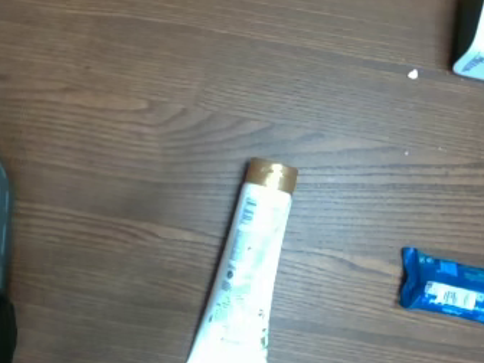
Input: alignment move for the tube located at (226, 359) in inches? Roughly is fine.
Output: left by 1 inch and down by 11 inches
Input: What side-to-side motion aligns the claw with the blue packet in inches? Roughly is fine.
Output: right by 8 inches
Input: How far does the hand have to reach forward to get level with the blue packet in inches? Roughly is fine.
Output: 11 inches
